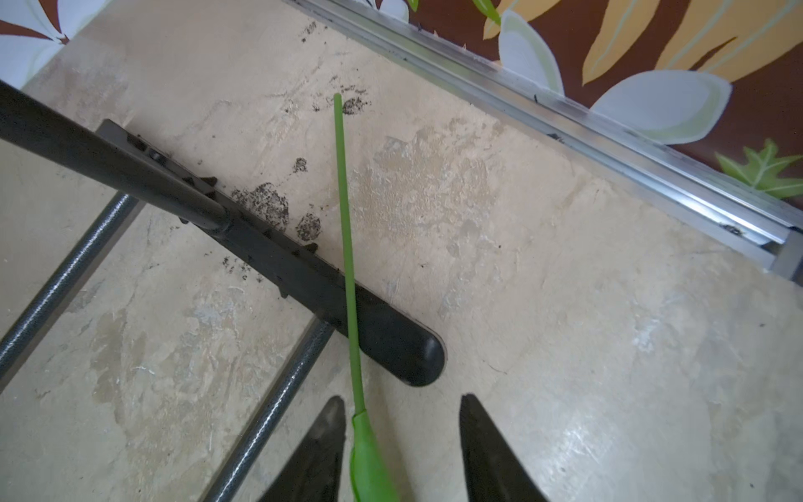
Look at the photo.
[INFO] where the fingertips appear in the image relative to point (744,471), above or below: Above.
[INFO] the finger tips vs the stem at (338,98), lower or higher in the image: Lower.
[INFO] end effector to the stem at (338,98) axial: 18.7 centimetres.
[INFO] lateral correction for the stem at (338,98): Left.
